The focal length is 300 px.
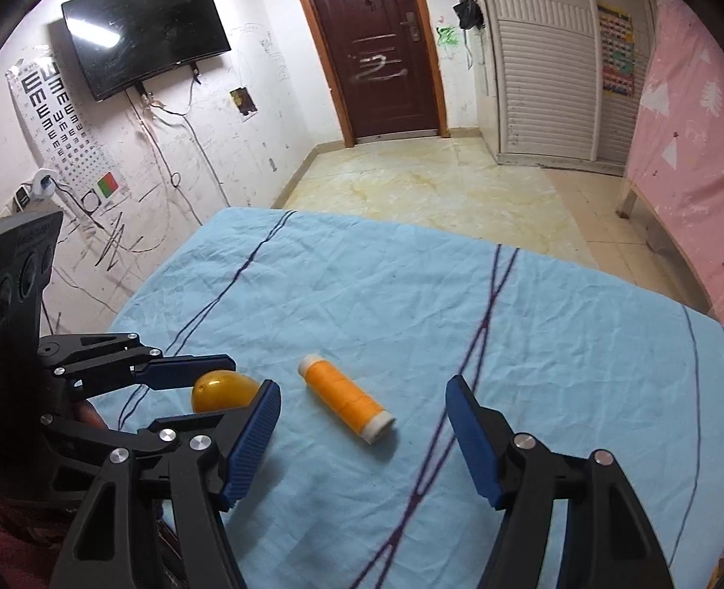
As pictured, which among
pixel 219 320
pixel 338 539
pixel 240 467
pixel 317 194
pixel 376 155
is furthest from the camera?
pixel 376 155

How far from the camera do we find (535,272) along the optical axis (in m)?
0.176

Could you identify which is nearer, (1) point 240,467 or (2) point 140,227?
(1) point 240,467

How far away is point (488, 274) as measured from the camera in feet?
0.602

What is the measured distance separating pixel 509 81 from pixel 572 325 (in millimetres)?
1899

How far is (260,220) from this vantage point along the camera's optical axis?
0.298m

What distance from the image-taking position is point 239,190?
1.472 meters

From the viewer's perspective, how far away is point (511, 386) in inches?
5.27

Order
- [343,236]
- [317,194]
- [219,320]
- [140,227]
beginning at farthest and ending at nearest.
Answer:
[317,194]
[140,227]
[343,236]
[219,320]

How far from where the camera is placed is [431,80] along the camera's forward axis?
187.6cm

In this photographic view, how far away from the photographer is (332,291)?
205mm

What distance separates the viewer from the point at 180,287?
25.6 cm

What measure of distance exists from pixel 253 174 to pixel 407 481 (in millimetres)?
1825

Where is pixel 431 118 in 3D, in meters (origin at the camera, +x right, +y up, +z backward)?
(0.582, 1.484, -2.136)

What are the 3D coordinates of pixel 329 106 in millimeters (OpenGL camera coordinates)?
(-277, 1618, -2167)

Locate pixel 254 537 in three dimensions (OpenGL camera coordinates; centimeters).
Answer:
(-5.4, -12.1, -10.5)

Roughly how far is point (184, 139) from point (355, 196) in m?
1.078

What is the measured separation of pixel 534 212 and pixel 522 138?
641mm

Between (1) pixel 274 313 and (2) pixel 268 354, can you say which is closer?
(2) pixel 268 354

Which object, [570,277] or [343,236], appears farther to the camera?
[343,236]

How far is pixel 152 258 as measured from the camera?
934 mm

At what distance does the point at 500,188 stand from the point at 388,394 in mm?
1765

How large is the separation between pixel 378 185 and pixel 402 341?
1812mm
